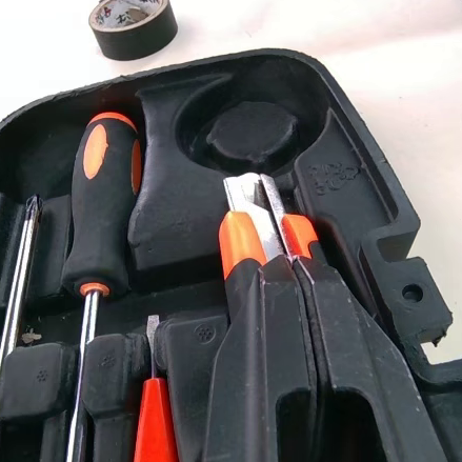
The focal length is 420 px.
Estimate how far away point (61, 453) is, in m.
0.102
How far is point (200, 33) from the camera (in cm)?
24.8
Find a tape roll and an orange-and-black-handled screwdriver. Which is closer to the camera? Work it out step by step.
Tape roll: at (133, 26), depth ≈ 23.7 cm
Orange-and-black-handled screwdriver: at (106, 172), depth ≈ 14.8 cm
Compare the depths: 14.8 < 23.7
Closer to the camera: orange-and-black-handled screwdriver
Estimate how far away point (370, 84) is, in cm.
19.8
